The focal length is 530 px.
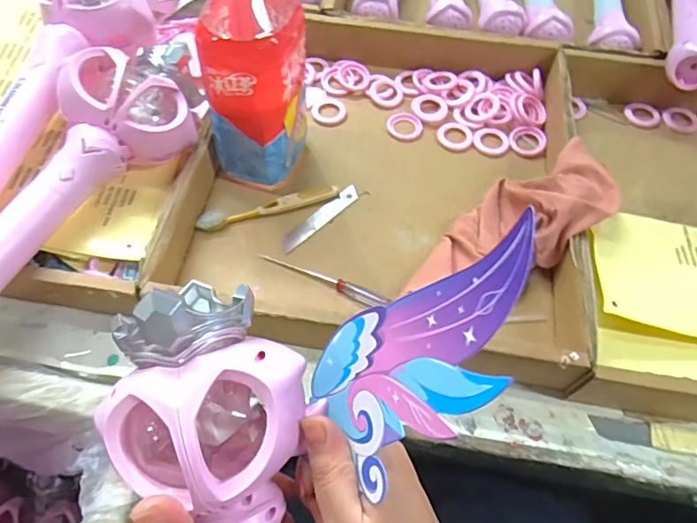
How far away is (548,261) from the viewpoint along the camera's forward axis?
467 millimetres

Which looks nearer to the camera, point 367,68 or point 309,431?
point 309,431

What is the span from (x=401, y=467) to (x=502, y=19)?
53.3cm

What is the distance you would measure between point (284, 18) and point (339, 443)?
0.311 metres

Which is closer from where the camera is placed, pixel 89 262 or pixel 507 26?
pixel 89 262

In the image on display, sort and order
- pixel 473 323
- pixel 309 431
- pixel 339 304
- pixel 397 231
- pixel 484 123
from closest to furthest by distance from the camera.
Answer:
1. pixel 473 323
2. pixel 309 431
3. pixel 339 304
4. pixel 397 231
5. pixel 484 123

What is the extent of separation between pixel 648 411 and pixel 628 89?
0.366m

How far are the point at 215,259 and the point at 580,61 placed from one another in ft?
1.445

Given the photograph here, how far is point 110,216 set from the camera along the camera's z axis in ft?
1.504

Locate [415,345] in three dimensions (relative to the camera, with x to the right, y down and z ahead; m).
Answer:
(0.028, 0.035, 0.224)

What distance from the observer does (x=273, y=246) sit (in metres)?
0.489

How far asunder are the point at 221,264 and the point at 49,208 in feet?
0.467

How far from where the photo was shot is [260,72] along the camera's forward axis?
0.409m

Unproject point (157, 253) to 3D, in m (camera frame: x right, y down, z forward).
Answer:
(-0.154, -0.007, 0.425)

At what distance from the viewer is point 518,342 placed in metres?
0.401

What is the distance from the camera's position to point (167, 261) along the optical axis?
1.436 feet

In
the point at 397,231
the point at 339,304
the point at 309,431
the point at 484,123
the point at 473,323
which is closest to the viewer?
the point at 473,323

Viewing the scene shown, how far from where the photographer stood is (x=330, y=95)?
1.954ft

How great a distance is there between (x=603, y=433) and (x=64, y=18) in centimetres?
58.0

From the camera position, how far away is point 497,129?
57.2 cm

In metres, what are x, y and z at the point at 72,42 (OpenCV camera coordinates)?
(-0.247, -0.196, 0.469)

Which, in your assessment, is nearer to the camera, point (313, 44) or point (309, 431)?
point (309, 431)

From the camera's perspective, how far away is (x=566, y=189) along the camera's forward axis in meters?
0.458
